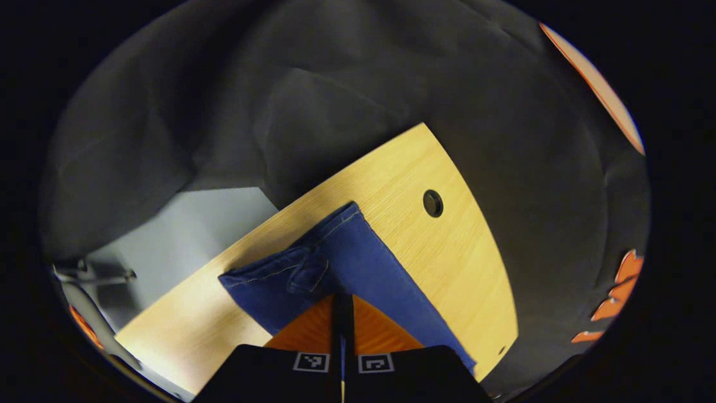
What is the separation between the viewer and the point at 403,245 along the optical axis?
0.313 meters

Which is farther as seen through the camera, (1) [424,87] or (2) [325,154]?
(2) [325,154]

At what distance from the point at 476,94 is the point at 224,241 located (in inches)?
40.61

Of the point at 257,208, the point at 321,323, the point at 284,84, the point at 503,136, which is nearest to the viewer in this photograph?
the point at 321,323

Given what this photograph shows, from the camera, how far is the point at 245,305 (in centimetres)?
16.3

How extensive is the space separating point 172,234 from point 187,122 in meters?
0.665

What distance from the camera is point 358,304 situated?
11.4 centimetres

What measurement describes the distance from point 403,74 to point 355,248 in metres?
0.363

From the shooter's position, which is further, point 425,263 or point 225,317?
point 425,263

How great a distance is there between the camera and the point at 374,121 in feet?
1.591

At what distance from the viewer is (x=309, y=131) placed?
53.4cm

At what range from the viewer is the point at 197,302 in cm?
14.7

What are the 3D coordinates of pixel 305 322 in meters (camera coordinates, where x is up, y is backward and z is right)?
(-0.073, -0.088, -0.027)

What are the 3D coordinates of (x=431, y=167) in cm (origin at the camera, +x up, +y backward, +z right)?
(8.1, -40.0, 15.4)

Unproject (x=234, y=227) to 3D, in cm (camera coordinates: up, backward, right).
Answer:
(-13.1, -80.2, -56.8)

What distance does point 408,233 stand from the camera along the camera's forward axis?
1.066ft

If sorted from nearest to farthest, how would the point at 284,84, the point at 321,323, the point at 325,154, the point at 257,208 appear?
the point at 321,323 < the point at 284,84 < the point at 325,154 < the point at 257,208

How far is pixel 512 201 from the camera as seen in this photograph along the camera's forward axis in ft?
1.109

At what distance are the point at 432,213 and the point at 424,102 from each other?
24.9 centimetres

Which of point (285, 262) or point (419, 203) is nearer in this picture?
point (285, 262)

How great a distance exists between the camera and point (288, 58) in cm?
32.4

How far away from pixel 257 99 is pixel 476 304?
0.828 meters

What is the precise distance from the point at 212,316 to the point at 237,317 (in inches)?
1.27
